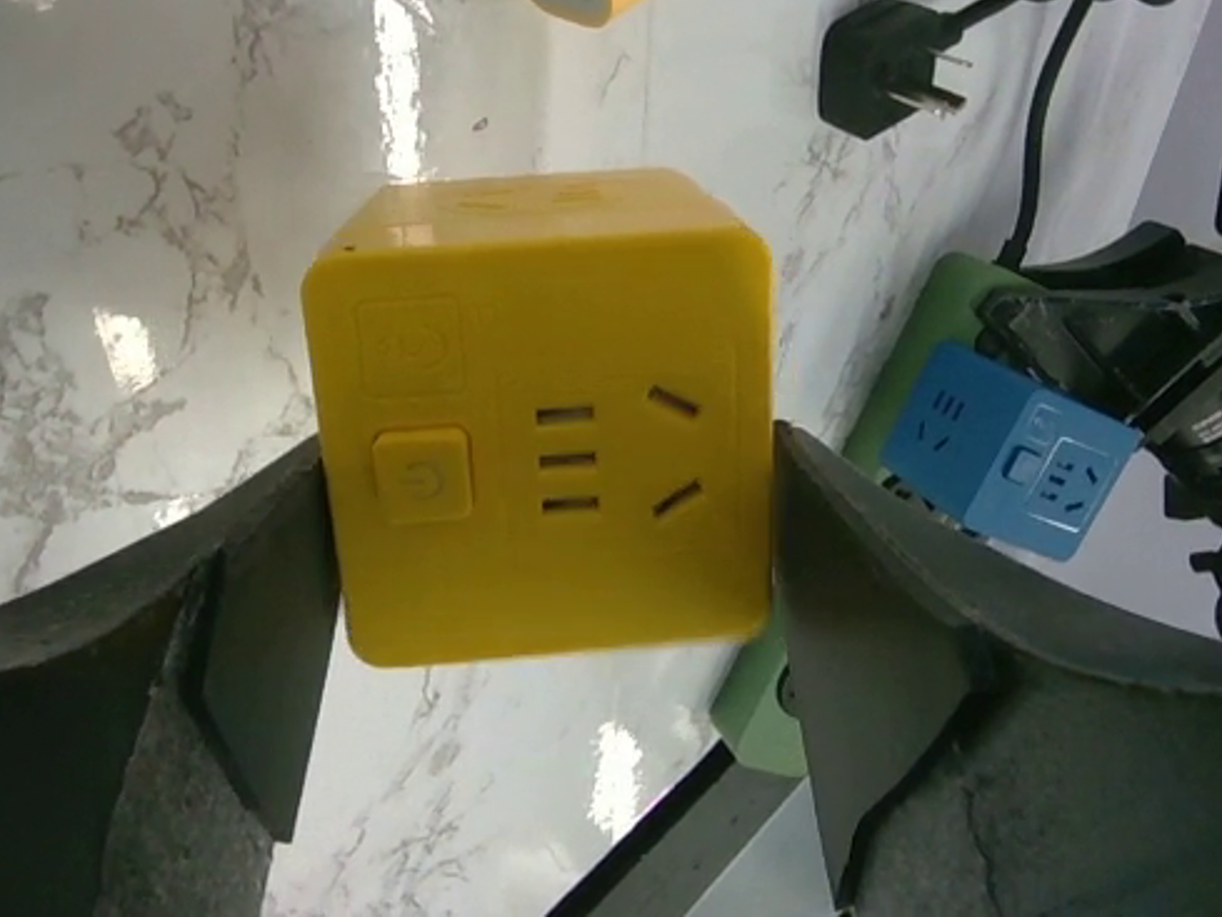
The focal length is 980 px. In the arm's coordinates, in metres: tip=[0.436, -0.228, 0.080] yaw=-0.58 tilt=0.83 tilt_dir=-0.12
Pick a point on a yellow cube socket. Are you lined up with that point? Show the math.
Yellow cube socket: pixel (541, 443)
Spot straight below the gripper: (555, 443)
Gap right in the image ~ -0.018 m
Gap up in the image ~ 0.020 m
Image right, in the arm's axes = (cos(yaw), sin(yaw)) = (cos(-0.58), sin(-0.58)) = (0.836, -0.548)
Image up, in the arm's axes = (-sin(yaw), cos(yaw)) = (0.548, 0.836)
Move = gap right * image right + gap up * image up = -0.018 * (0.836, -0.548) + 0.020 * (0.548, 0.836) = (-0.004, 0.027) m
Goal = tip + move = (0.436, -0.228) + (-0.004, 0.027) = (0.432, -0.201) m
Distance to move = sqrt((-0.004)**2 + 0.027**2) = 0.027 m
Lined up (within 0.02 m)? 0.027 >= 0.02, so no
